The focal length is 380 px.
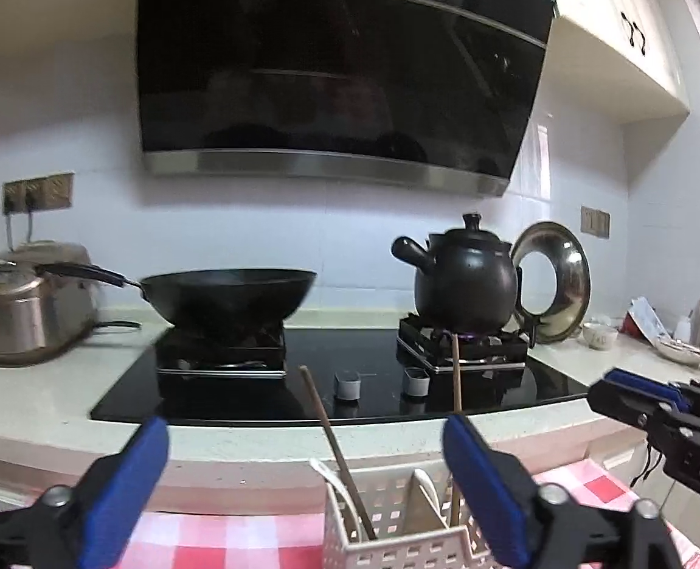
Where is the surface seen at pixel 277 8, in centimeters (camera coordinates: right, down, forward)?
(-12.1, -54.6, 58.0)

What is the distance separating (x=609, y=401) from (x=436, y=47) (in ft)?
2.535

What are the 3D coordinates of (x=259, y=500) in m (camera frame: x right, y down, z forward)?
(-0.098, 0.244, 0.367)

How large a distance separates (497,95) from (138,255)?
0.960m

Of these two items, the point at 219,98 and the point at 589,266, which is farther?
the point at 589,266

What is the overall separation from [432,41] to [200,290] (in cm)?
68.2

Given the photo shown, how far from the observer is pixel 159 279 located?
2.087 feet

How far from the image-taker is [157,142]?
2.305ft

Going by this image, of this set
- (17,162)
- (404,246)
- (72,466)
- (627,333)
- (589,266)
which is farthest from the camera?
(589,266)

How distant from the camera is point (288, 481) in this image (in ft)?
1.168

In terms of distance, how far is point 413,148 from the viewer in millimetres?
830

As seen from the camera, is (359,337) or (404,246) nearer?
(404,246)

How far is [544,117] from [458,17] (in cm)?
58.4

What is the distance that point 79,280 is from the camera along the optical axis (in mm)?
621

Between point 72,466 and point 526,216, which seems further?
point 526,216

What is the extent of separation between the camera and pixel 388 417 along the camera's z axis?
459 millimetres

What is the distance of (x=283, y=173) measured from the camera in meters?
0.824

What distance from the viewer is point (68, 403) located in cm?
39.4

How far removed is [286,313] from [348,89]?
0.485m

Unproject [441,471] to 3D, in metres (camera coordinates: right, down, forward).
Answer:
(0.081, 0.156, 0.284)

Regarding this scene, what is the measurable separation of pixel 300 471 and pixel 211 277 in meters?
0.476

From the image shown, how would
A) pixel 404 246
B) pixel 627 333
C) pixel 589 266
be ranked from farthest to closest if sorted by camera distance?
pixel 589 266
pixel 627 333
pixel 404 246

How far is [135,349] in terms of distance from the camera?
2.145 feet
